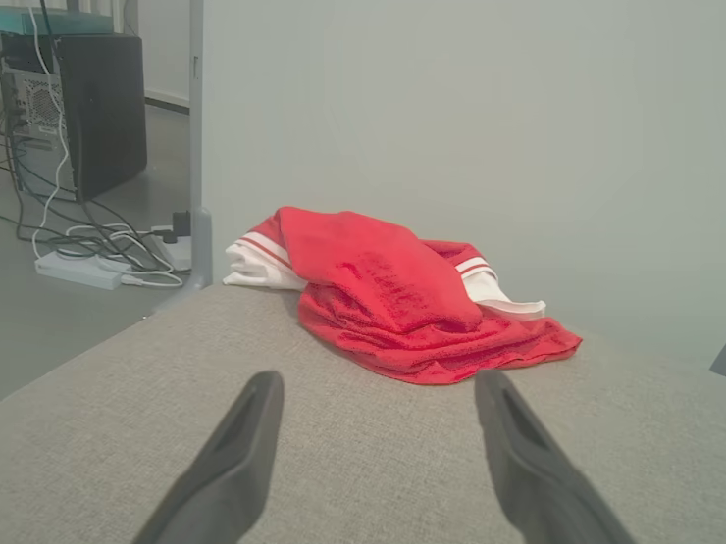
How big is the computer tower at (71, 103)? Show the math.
True size: about 44.5 cm
Endpoints: (68, 35), (77, 199)
Size in pixels = sqrt((77 - 68)^2 + (199 - 35)^2) = 164 px
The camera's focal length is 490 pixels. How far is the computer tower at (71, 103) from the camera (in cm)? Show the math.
Depth = focal length * true size / size in pixels = 490 * 44.5 / 164 = 133.0 cm
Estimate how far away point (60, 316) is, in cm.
105.9
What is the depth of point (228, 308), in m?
0.420
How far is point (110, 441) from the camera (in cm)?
27.3
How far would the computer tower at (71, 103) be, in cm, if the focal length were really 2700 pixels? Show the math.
Depth = focal length * true size / size in pixels = 2700 * 44.5 / 164 = 732.6 cm
